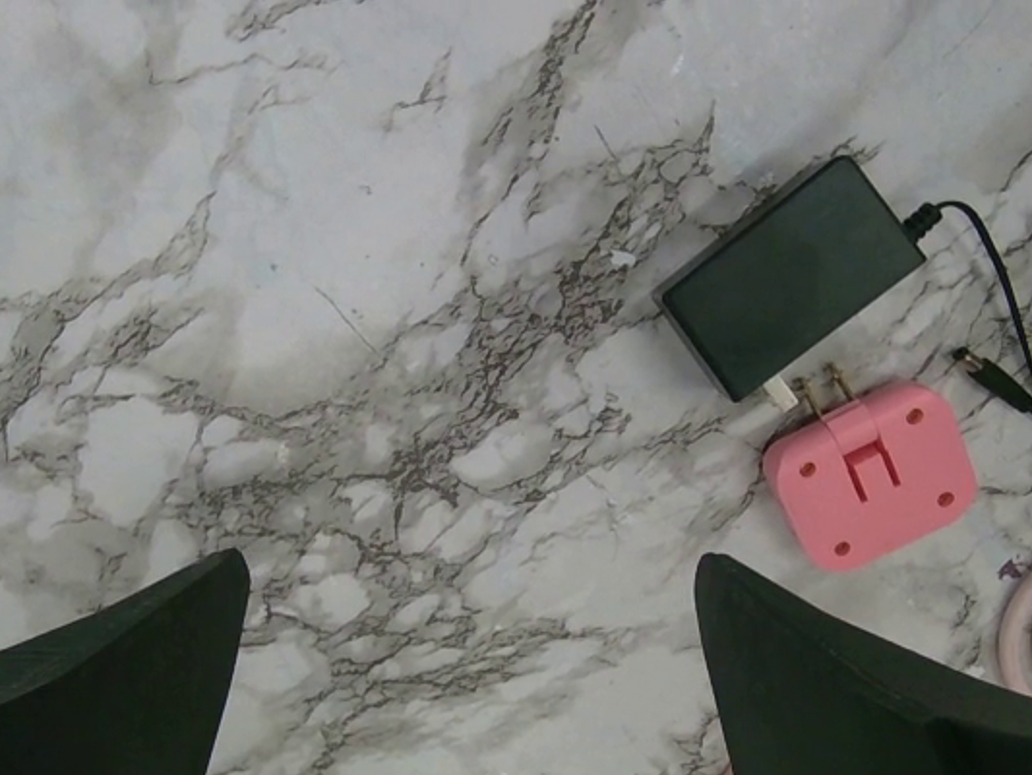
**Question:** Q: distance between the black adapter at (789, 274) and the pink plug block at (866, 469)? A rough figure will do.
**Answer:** 3 inches

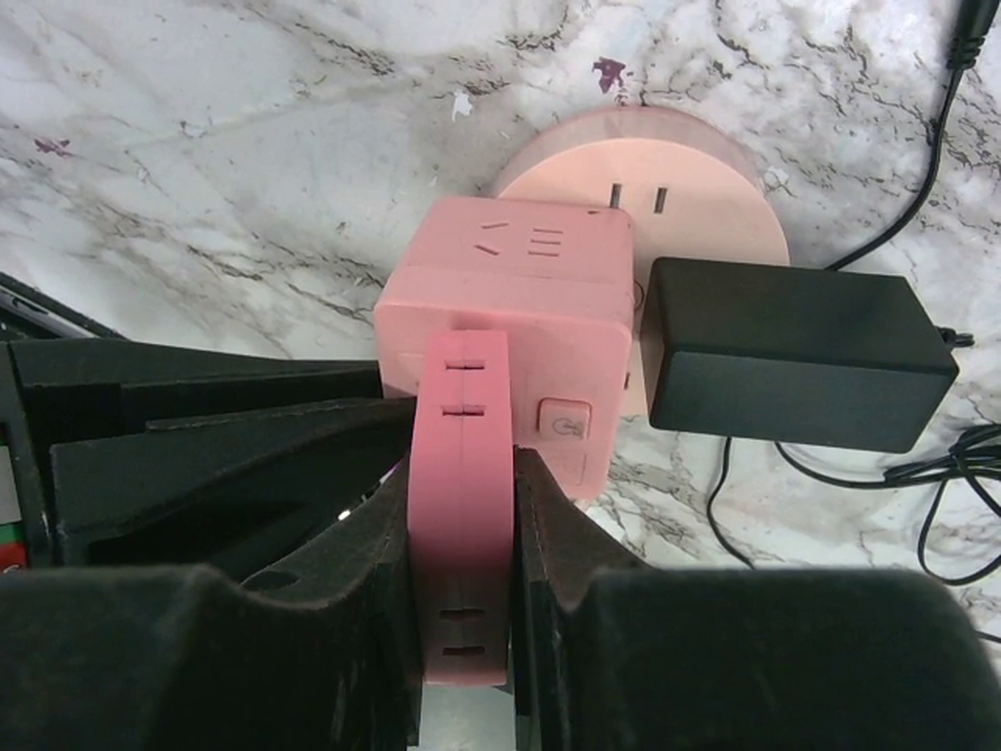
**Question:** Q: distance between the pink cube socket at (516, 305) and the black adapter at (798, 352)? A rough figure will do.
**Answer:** 3 inches

